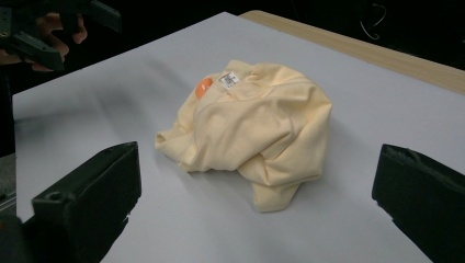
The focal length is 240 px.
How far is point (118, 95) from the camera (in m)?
0.412
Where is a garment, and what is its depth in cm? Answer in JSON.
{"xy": [258, 128], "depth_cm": 20.5}
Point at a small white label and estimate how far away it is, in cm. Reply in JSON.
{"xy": [229, 80], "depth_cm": 25.1}
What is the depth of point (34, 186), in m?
0.293
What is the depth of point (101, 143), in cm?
33.1
